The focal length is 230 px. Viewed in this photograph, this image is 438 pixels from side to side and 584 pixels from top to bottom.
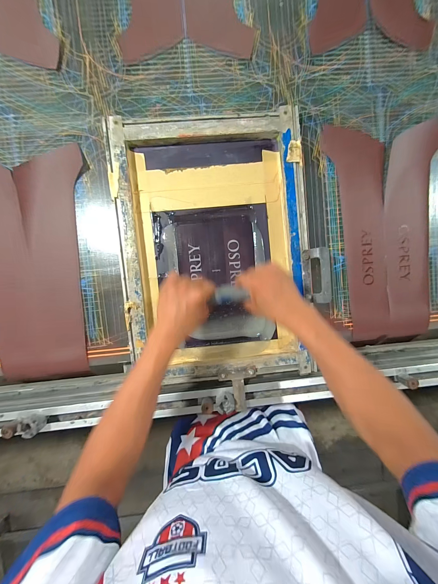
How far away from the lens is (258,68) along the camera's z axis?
0.492m

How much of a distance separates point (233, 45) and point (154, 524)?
31.93 inches

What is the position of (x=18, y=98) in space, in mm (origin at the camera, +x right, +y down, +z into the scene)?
(-419, -404, 480)

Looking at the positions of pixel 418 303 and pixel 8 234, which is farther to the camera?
pixel 418 303

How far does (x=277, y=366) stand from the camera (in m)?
0.499

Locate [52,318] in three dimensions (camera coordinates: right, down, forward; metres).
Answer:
(-0.360, 0.057, 0.497)

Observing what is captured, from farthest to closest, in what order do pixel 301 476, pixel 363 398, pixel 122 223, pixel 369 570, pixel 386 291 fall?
1. pixel 386 291
2. pixel 122 223
3. pixel 363 398
4. pixel 301 476
5. pixel 369 570

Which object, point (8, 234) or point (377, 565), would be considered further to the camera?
point (8, 234)

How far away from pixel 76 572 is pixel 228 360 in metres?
0.343

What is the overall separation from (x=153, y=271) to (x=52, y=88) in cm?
43.4

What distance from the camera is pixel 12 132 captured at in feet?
1.580

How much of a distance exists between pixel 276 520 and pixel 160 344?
23.8cm

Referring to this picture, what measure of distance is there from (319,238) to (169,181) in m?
0.352

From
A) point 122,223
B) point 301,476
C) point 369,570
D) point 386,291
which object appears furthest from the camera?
point 386,291

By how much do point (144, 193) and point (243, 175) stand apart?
0.704 feet

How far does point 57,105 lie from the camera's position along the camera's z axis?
1.582ft

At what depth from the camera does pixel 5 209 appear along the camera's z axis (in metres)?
0.472

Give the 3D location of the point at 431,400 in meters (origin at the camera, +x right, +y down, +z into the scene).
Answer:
(1.244, 0.633, 1.344)

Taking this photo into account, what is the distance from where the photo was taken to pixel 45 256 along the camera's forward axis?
48.5cm

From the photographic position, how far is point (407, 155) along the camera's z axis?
1.618 ft

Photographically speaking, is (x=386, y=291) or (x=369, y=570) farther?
(x=386, y=291)

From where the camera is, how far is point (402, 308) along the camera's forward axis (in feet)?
1.736

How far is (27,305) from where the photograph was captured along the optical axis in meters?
0.486
